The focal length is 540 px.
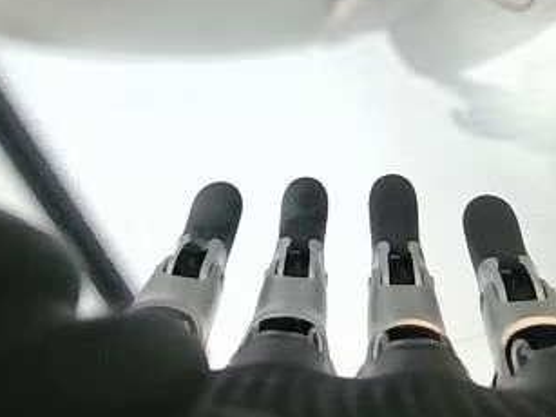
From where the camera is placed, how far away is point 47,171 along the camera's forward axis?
0.707m

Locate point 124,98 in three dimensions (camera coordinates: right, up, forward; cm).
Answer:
(-18.3, 13.2, 65.7)

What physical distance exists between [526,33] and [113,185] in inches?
19.94

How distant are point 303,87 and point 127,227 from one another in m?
0.291

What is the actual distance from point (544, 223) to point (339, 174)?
231 mm

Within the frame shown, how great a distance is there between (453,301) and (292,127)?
276 mm

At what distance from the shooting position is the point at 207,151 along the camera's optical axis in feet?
2.134

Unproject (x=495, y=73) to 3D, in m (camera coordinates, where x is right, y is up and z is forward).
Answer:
(0.227, 0.141, 0.548)

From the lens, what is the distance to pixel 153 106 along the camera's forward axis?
0.651m

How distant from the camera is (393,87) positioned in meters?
0.579

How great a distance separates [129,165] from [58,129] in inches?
3.88

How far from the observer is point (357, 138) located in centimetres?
60.4

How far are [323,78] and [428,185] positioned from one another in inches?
6.59

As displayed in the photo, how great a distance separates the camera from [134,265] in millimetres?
717

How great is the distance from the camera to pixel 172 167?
0.667 metres

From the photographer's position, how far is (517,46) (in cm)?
53.5

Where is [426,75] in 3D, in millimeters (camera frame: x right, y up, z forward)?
(159, 143, 566)

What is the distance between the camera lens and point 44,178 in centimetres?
71.1
